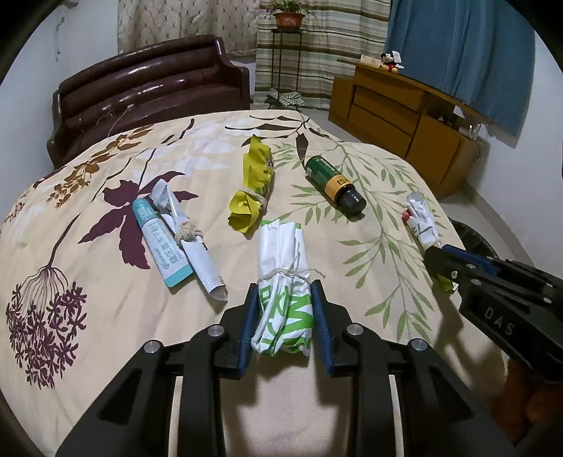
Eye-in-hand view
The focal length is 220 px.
Q: Fingers open to 0.44 inches. Is the white tied-up plastic bag at 284,292 narrow enough for them? Answer in JSON.
A: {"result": false}
Q: Going by the photo, to move the dark green bottle at 339,189 to where the yellow wrapper at 245,207 is, would you go right or left? Answer in JSON.
A: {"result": "left"}
Q: For the dark green bottle at 339,189 to reach the location of the white tied-up plastic bag at 284,292, what distances along the camera's left/right, up/down and forward/back are needed? In inches, please. Use signs: + is right and down and forward. Answer in JSON.
A: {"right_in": -1.8, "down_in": 2.7, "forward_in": -2.9}
Q: If a person carried the yellow wrapper at 245,207 to the white tied-up plastic bag at 284,292, would they be moving it farther from the camera or closer to the camera? Answer in JSON.
A: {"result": "closer"}
